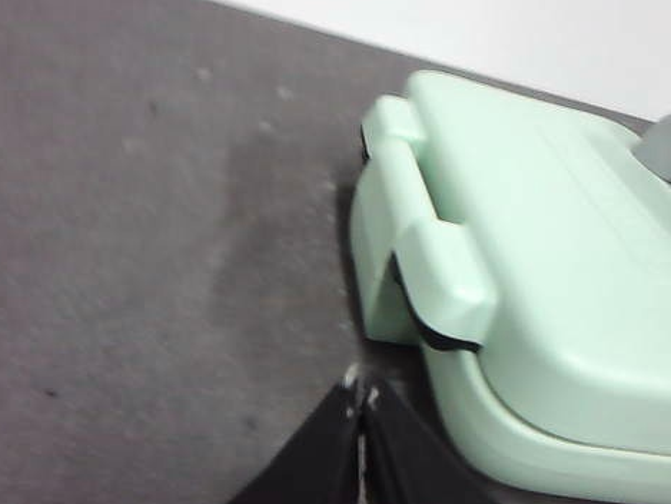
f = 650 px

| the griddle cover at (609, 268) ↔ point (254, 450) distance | 156 millimetres |
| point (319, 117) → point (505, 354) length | 326 millimetres |
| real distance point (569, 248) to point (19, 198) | 257 millimetres |
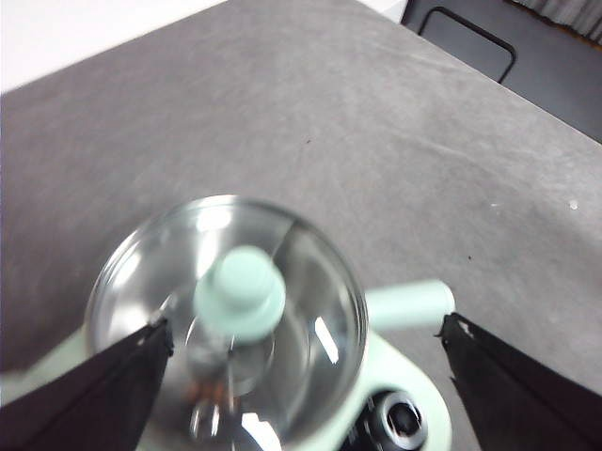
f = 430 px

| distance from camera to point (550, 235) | 546 millimetres |
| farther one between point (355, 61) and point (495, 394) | point (355, 61) |
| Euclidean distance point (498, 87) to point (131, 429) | 771 millimetres |
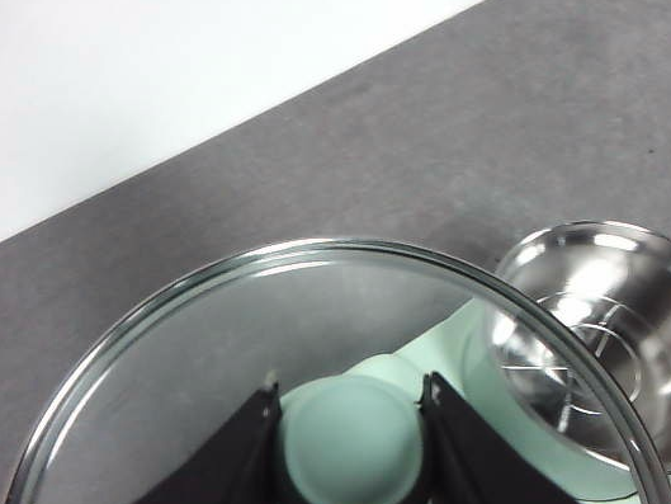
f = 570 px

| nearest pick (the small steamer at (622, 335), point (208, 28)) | the small steamer at (622, 335) |
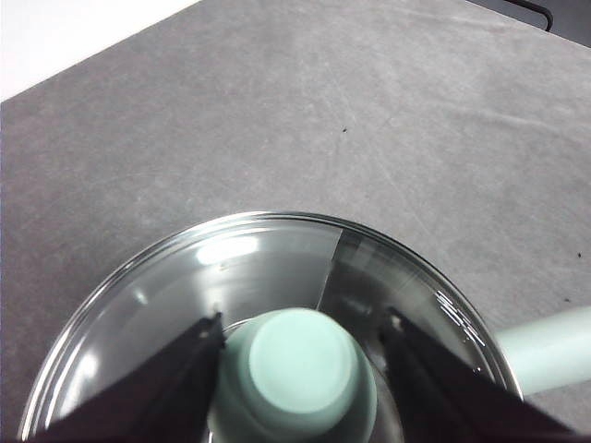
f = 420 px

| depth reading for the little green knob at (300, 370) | 105 millimetres |
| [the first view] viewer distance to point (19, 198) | 323 millimetres |
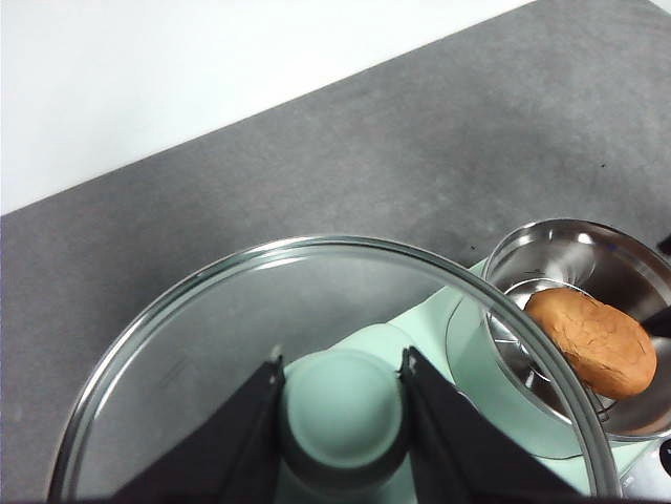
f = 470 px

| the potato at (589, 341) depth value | 321 millimetres |
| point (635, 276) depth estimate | 360 millimetres |
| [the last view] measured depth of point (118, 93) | 457 millimetres |
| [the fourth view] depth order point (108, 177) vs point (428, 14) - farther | point (428, 14) |
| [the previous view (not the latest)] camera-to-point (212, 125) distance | 422 millimetres |
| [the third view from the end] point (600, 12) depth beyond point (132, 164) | 140 millimetres |
